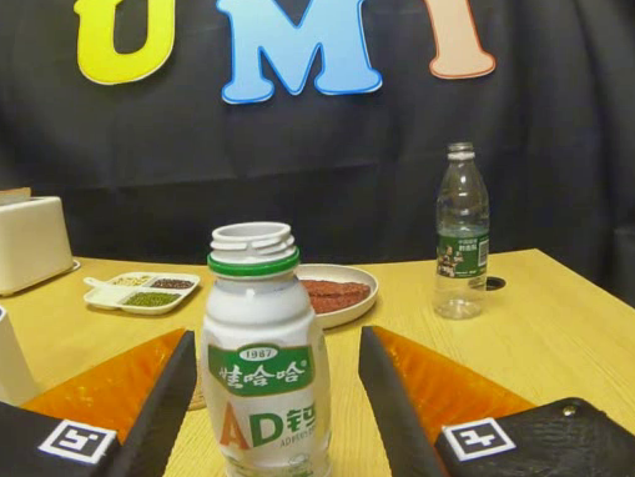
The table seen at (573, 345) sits 14 inches from the camera.
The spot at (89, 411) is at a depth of 4 inches.
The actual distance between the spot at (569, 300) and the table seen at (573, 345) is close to 5 inches.
